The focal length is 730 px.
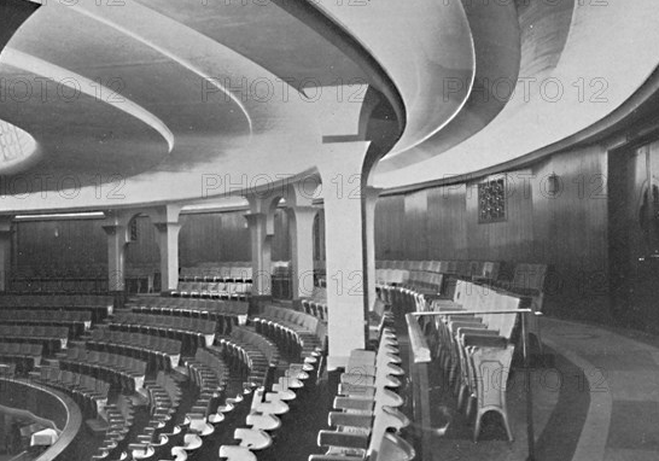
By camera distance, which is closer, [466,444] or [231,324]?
[466,444]

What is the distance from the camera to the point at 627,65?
9.64 meters

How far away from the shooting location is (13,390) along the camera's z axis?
17.9 m

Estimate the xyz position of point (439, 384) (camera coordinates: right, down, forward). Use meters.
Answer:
(0.68, 0.95, 4.55)

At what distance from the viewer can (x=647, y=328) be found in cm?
1079

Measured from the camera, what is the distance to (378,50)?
7.67m

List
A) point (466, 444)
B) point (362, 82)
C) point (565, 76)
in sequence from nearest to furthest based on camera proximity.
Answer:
1. point (466, 444)
2. point (362, 82)
3. point (565, 76)

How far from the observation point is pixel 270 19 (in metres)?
6.05

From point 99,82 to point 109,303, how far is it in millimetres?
15363

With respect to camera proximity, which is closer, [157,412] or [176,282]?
[157,412]

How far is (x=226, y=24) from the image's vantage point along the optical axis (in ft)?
20.3

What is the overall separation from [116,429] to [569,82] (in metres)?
10.0

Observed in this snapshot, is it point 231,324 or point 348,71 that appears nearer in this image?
point 348,71

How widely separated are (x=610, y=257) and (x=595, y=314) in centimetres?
103

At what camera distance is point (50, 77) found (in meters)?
8.31

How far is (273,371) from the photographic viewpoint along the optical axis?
1033cm

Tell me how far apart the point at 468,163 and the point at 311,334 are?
655cm

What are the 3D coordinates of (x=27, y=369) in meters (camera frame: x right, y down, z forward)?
(-8.05, 3.71, 19.44)

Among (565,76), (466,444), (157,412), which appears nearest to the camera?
(466,444)

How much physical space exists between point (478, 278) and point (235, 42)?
826 centimetres

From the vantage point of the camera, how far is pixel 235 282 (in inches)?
957

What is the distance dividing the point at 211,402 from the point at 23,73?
202 inches

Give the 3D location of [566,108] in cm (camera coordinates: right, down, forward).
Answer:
(391, -202, 1216)
